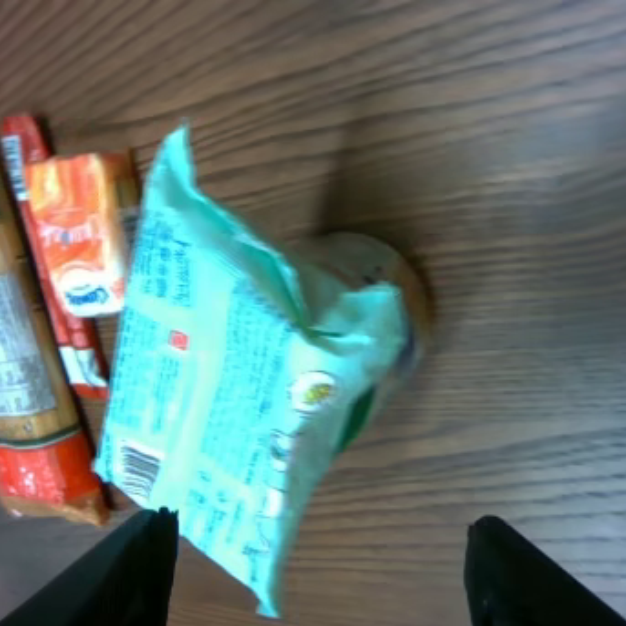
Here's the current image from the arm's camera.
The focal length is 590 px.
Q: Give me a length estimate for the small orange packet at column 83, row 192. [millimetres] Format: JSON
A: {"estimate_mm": 74}
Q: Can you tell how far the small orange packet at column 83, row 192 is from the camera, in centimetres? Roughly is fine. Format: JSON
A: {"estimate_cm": 27}
